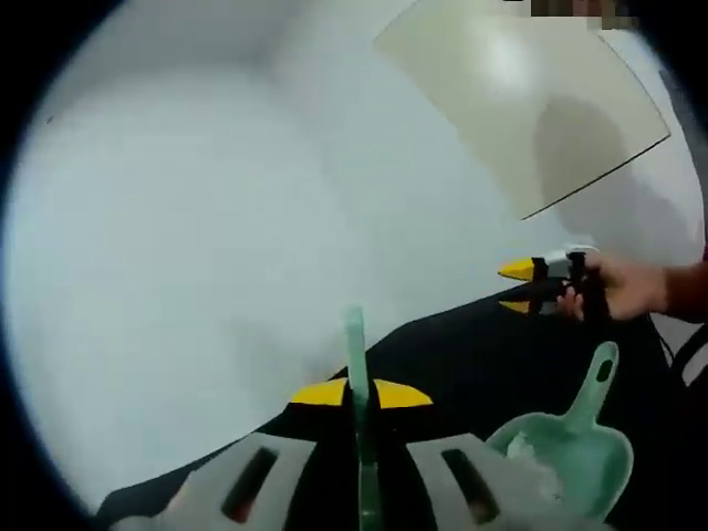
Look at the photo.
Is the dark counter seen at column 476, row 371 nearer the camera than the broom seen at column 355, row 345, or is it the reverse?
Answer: the broom
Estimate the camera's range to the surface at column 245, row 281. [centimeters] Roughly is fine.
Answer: around 58 centimeters
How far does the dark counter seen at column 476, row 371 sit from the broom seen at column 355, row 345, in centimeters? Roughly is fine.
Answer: around 29 centimeters
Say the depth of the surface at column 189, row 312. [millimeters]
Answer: around 458 millimeters
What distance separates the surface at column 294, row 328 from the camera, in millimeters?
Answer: around 626 millimeters
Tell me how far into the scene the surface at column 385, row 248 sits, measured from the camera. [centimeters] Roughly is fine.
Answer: around 82 centimeters
